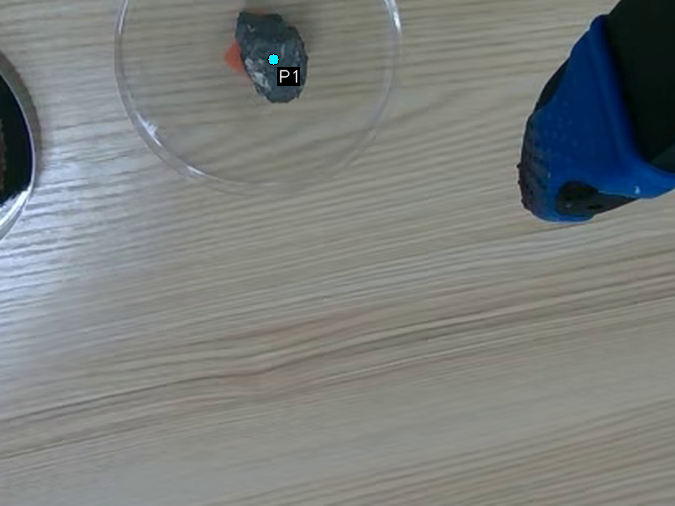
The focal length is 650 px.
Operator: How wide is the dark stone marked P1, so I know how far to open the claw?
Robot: 1.9 centimeters
